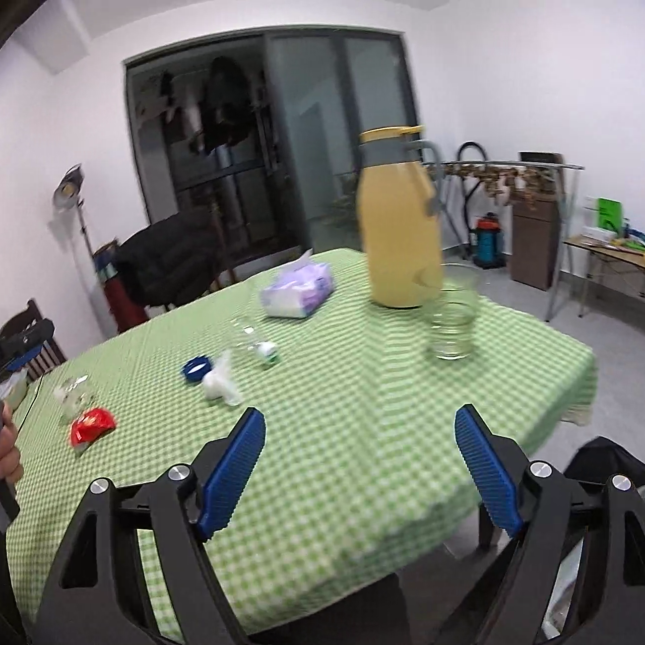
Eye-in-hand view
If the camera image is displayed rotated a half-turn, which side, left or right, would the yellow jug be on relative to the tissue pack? Left
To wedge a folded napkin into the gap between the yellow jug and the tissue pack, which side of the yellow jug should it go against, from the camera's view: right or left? Left
